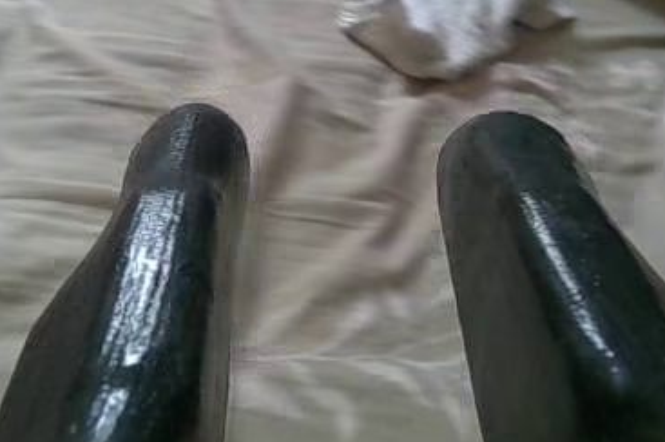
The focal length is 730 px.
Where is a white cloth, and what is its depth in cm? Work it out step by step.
Location: (437, 15)
Edge pixels: (339, 19), (562, 5)
Apparent size = √((562 − 339)² + (19 − 5)²) = 223 px
Physical size ≈ 16.3 cm
Depth = focal length × physical size ÷ apparent size = 730 × 16.3 ÷ 223 = 53.4 cm
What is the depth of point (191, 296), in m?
0.063
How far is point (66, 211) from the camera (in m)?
0.380
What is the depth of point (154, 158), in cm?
8.5
